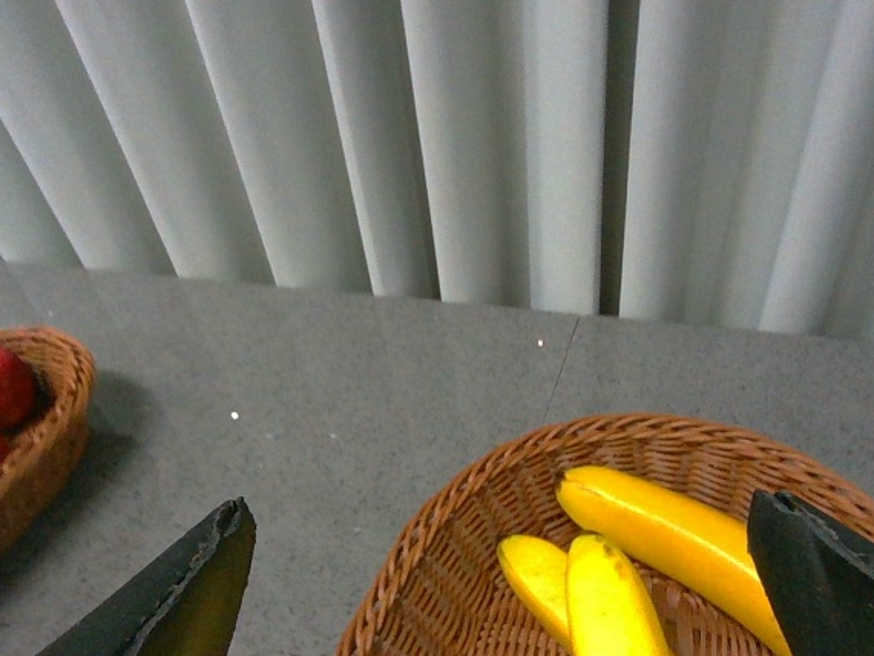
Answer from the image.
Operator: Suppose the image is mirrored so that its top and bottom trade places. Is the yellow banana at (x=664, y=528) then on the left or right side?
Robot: right
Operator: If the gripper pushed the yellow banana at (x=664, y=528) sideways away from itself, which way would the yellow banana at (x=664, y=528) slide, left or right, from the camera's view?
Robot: right
